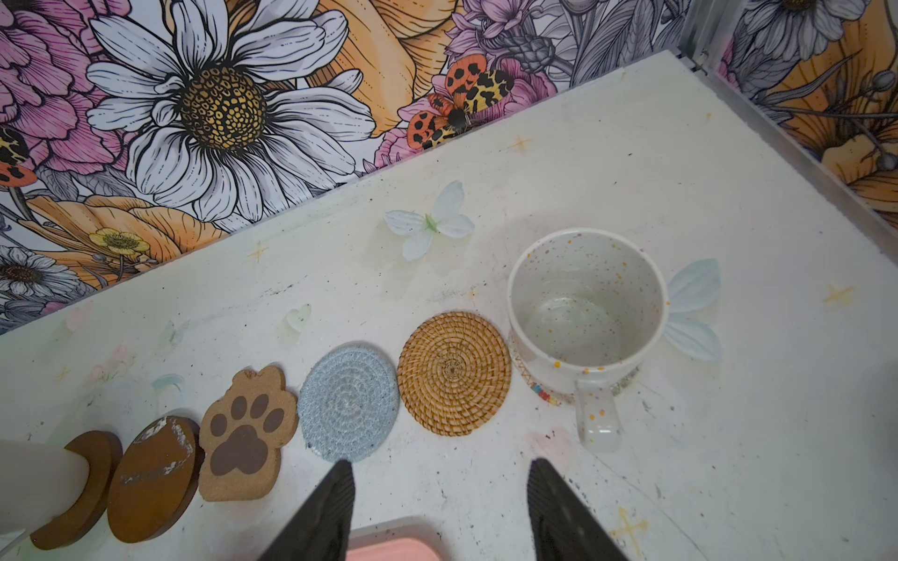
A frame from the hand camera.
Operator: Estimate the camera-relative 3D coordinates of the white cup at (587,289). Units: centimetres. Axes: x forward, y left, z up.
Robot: (25.9, -12.1, 0.3)
